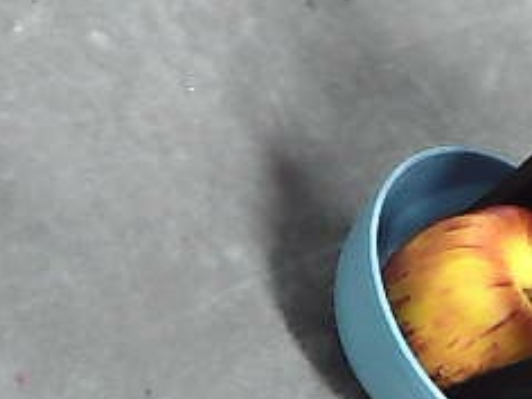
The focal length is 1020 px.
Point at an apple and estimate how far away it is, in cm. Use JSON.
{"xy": [492, 289], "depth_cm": 34.5}
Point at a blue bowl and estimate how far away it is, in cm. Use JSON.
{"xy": [438, 183], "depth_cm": 39.8}
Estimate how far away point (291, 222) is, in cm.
41.9
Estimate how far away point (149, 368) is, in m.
0.36
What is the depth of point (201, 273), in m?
0.39
